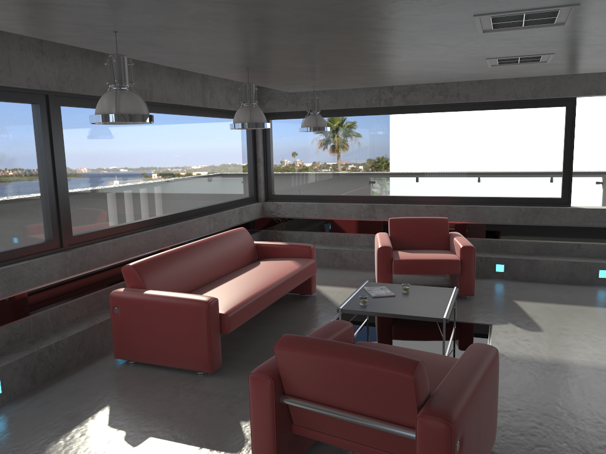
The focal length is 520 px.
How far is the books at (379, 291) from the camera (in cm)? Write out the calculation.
Edge pixels: (364, 287), (395, 295)
Real size ≈ 32.4 cm
Size in pixels = √((395 − 364)² + (295 − 287)²) = 32 px
Distance from the camera = focal length × real size ÷ size in pixels = 520 × 32.4 ÷ 32 = 526.5 cm
